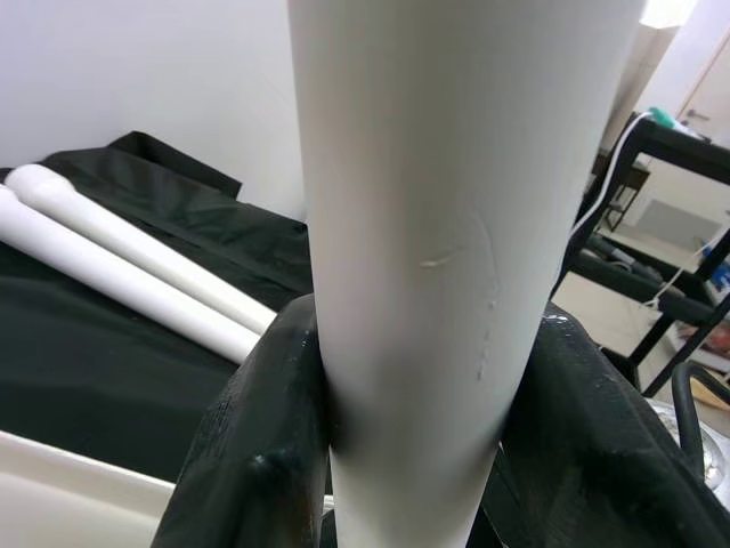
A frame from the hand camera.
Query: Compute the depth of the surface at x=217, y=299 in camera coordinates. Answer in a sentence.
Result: The surface at x=217, y=299 is at a depth of 355 mm.
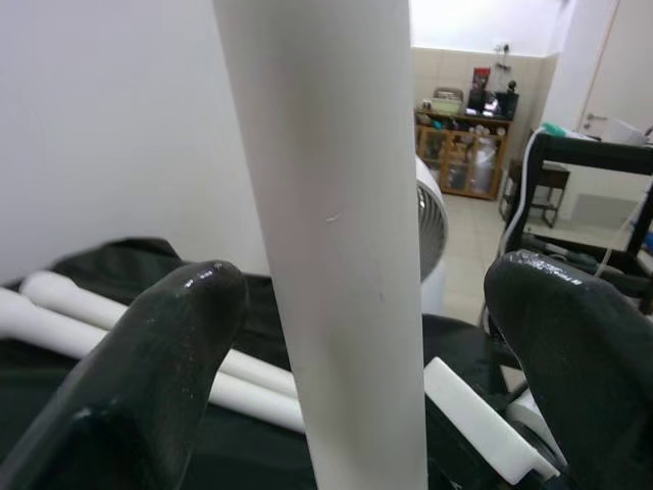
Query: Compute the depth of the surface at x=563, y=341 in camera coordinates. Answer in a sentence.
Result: The surface at x=563, y=341 is at a depth of 74 mm.
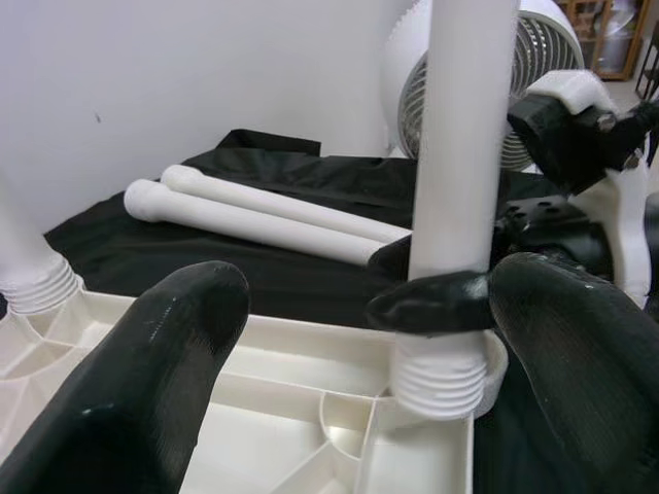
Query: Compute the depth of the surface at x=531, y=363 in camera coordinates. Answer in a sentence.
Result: The surface at x=531, y=363 is at a depth of 85 mm.
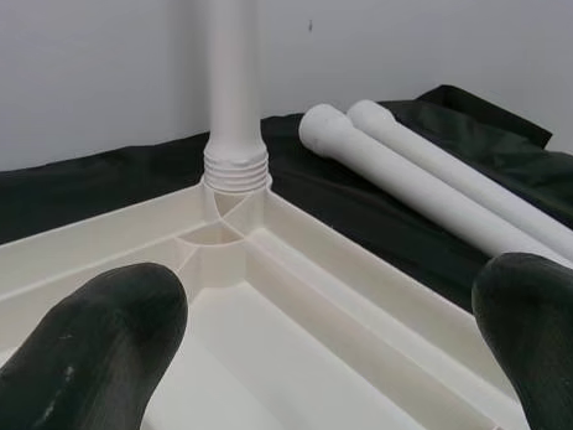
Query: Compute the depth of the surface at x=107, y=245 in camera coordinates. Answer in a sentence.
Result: The surface at x=107, y=245 is at a depth of 266 mm.
